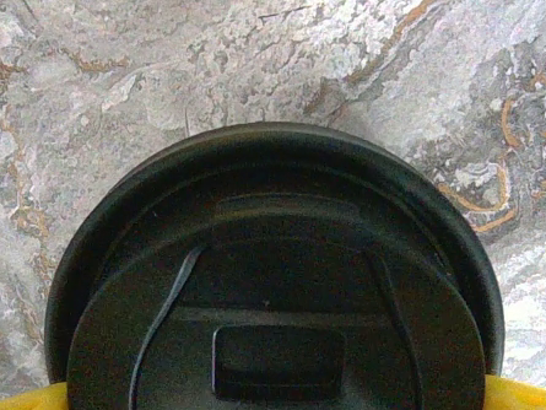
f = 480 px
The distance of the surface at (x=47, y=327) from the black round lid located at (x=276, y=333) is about 0.046 m.
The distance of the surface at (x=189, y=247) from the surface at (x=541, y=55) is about 0.111 m.
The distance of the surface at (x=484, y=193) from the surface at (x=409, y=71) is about 0.041 m.
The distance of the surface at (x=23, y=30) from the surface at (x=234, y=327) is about 0.118 m.
